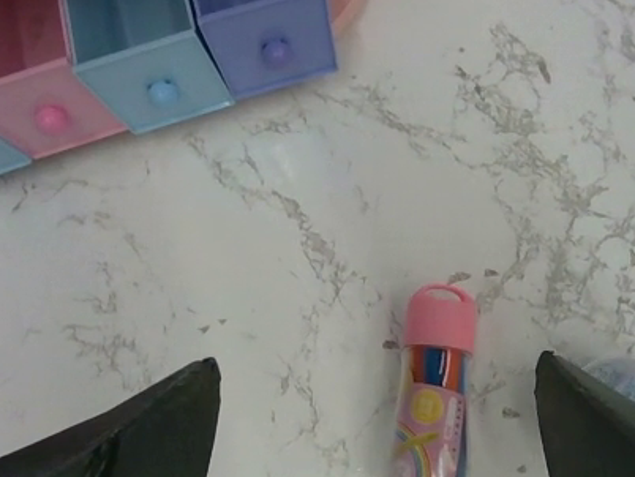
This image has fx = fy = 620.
As for the point at 487,242 and the point at 171,8, the farther away is the point at 171,8.
From the look of it, the point at 21,127 is 41.9 cm from the camera.
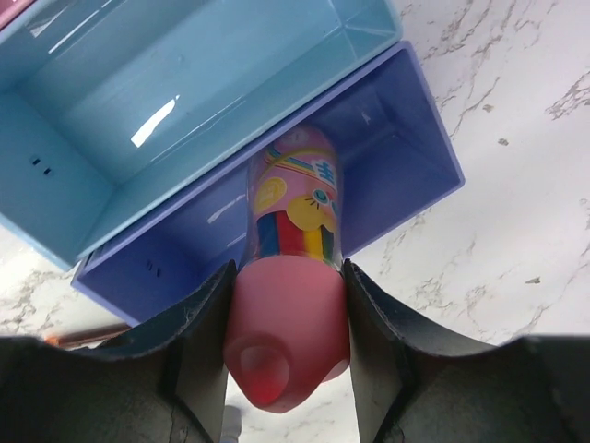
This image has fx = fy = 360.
As for the point at 69,311 and the point at 159,246, the farther away is the point at 69,311.
From the look of it, the point at 398,164 is 20.1 cm from the camera.
